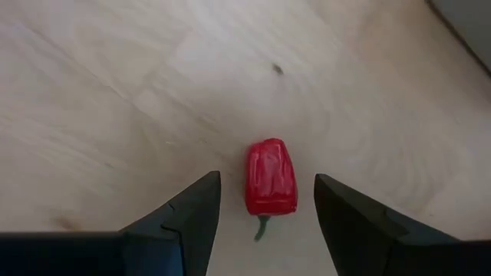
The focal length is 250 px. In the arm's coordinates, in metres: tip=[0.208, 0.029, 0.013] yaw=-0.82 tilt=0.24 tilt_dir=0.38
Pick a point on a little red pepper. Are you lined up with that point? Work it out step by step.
Little red pepper: at (271, 183)
Where the gripper would land: (270, 182)
Offset right in the image ~ 0.001 m
Offset up in the image ~ -0.001 m
Image right, in the arm's axes = (cos(yaw), sin(yaw)) = (cos(-0.82), sin(-0.82)) = (0.682, -0.731)
Image up, in the arm's axes = (-sin(yaw), cos(yaw)) = (0.731, 0.682)
Move = offset right * image right + offset up * image up = 0.001 * (0.682, -0.731) + (-0.001) * (0.731, 0.682) = (0.000, -0.001) m
New position = tip + move = (0.208, 0.029) + (0.000, -0.001) = (0.208, 0.028) m
Length of the move = sqrt(0.000**2 + (-0.001)**2) = 0.001 m
Lined up (within 0.02 m)? 0.001 < 0.02, so yes
